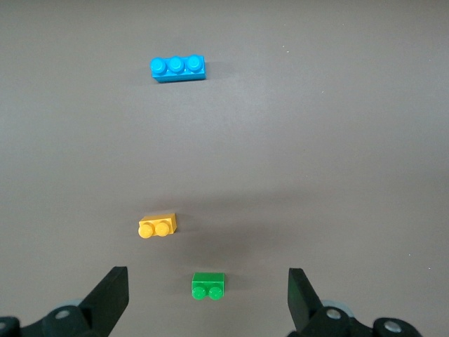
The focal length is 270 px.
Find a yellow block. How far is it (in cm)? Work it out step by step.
Location: (153, 225)
Edges: (139, 228), (175, 223)
Size in the image = √((175 - 139)² + (228 - 223)²) = 36 px
True size ≈ 6.6 cm
Distance from the camera = focal length × true size / size in the image = 270 × 6.6 / 36 = 49.5 cm
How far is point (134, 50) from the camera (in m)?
0.514
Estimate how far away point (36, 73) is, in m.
0.518
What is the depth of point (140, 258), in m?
0.561
